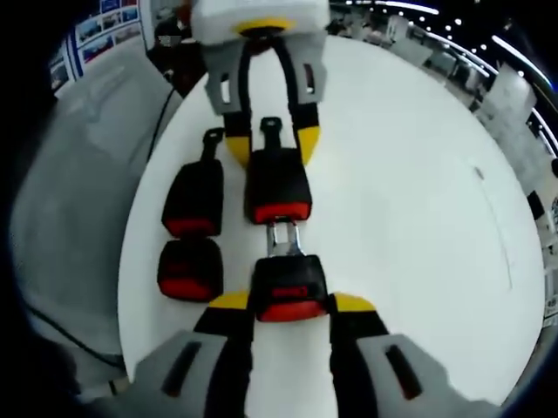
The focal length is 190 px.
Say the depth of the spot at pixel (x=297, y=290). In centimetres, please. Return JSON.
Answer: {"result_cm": 11.6}
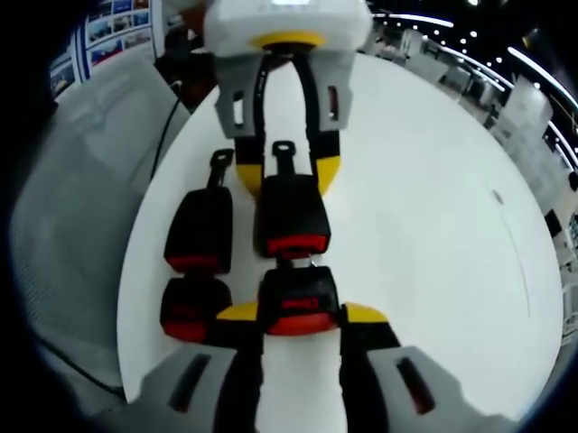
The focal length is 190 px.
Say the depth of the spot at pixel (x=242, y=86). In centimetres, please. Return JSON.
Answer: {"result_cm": 9.8}
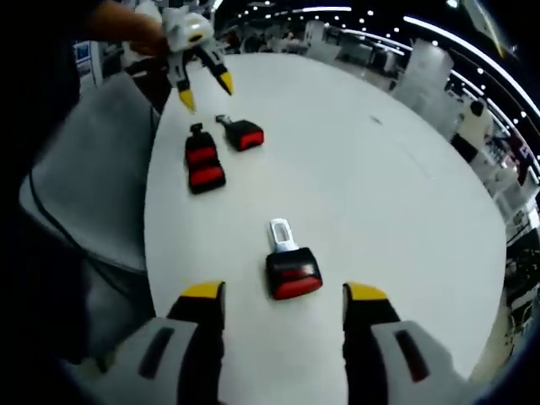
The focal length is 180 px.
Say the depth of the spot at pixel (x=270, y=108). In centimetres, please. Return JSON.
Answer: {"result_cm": 40.2}
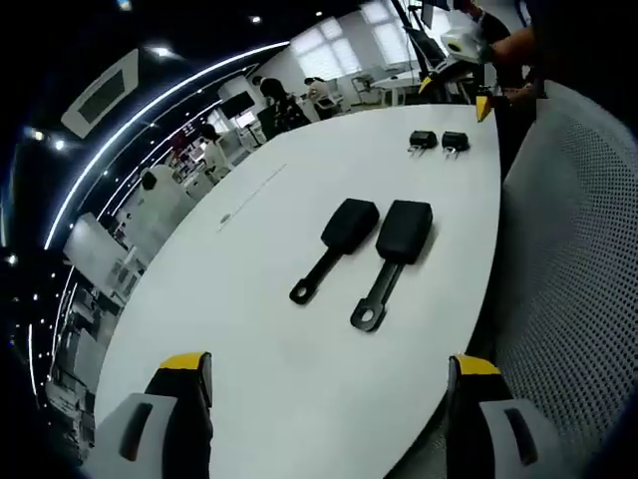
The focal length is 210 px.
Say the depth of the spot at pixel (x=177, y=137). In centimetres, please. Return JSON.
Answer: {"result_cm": 331.4}
